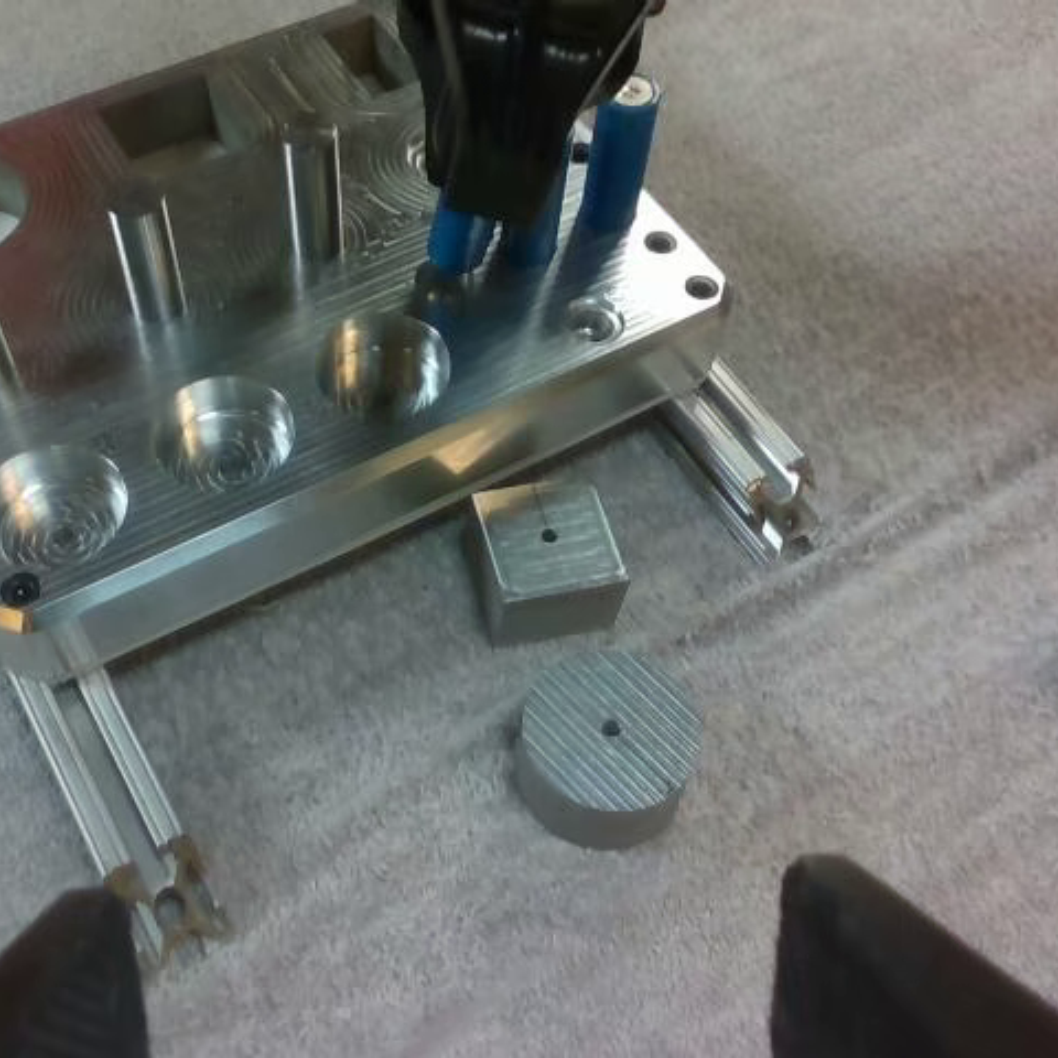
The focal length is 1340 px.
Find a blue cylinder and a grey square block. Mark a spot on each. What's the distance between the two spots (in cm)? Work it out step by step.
Blue cylinder: at (622, 137), depth: about 39.7 cm
Grey square block: at (541, 545), depth: about 39.8 cm
Difference across the image: about 12.3 cm
Depth difference = 39.8 - 39.7 = 0.1 cm
Total distance = sqrt(difference across the image^2 + depth difference^2) = sqrt(12.3^2 + 0.1^2) = 12.3 cm
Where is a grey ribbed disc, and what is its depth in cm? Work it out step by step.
Position in the image: (609, 748)
Opposite edges: (590, 847), (624, 654)
Apparent size = sqrt((624 - 590)^2 + (847 - 654)^2) = 196 px
Physical size: about 5.4 cm
Distance = focal length * physical size / apparent size = 1340 * 5.4 / 196 = 36.9 cm
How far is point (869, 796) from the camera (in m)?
0.39
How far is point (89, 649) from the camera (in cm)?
37.1
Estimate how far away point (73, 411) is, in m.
0.39
